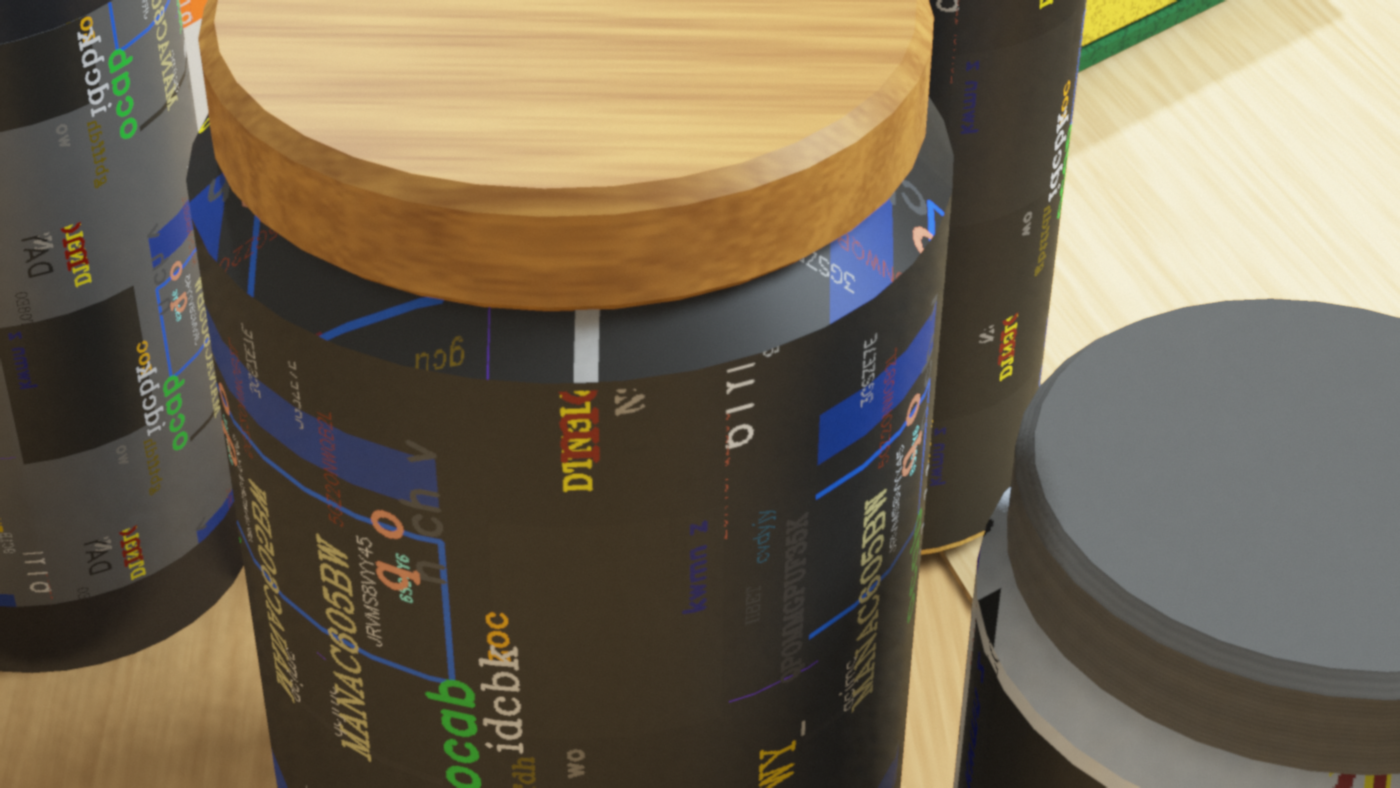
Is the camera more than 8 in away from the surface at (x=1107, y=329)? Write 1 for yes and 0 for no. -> 1
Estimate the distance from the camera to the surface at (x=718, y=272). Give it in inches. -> about 9.5 in
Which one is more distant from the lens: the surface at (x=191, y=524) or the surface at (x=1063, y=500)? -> the surface at (x=191, y=524)
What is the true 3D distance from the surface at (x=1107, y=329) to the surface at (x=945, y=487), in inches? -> about 3.2 in
